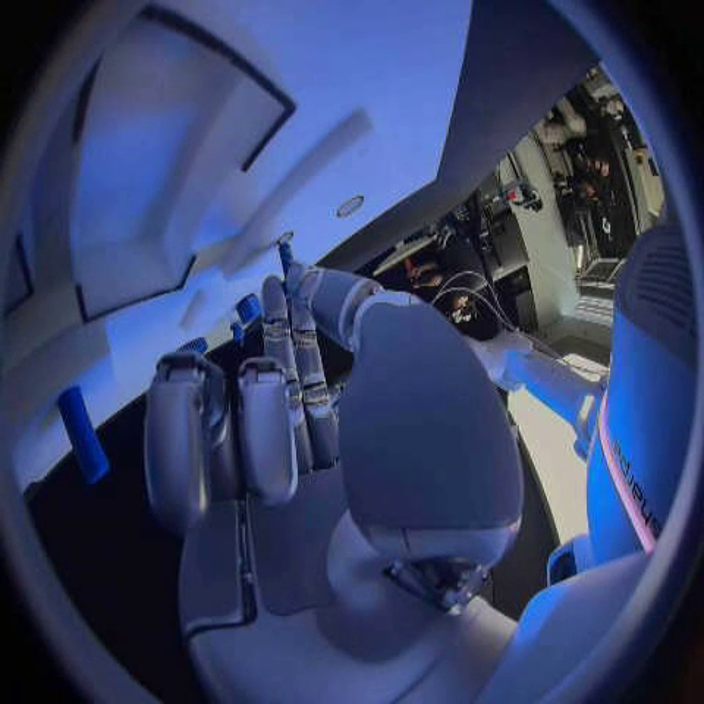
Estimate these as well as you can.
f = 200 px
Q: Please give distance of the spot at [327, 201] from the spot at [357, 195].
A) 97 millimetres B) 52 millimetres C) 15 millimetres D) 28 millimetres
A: D
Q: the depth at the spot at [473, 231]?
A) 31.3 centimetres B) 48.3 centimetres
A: B
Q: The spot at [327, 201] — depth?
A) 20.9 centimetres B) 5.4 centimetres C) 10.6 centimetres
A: C
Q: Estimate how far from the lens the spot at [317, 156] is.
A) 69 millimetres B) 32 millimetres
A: A
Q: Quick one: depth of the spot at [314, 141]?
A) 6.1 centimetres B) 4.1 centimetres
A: A
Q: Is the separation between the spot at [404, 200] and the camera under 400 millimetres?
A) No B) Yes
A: B
